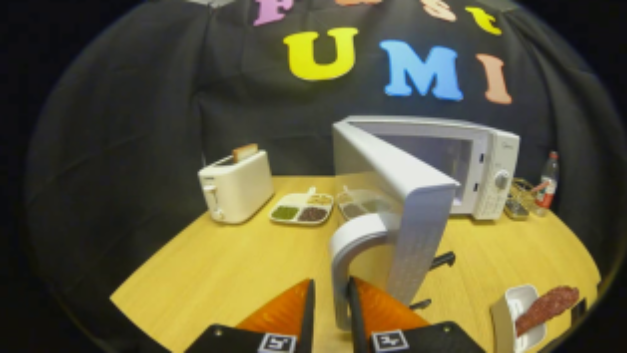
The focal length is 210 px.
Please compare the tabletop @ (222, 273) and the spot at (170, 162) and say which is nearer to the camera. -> The tabletop @ (222, 273)
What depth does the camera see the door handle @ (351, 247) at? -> 4.4 inches
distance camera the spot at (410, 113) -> 28.6 inches
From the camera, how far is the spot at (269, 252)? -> 14.9 inches
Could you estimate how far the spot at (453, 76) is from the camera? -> 24.2 inches
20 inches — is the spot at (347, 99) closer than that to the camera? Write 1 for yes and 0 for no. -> 0
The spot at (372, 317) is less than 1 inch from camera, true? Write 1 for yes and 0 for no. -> 0
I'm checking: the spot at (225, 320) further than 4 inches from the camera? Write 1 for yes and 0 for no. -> 1
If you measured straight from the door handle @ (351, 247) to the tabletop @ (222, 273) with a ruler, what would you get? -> 13.1 inches
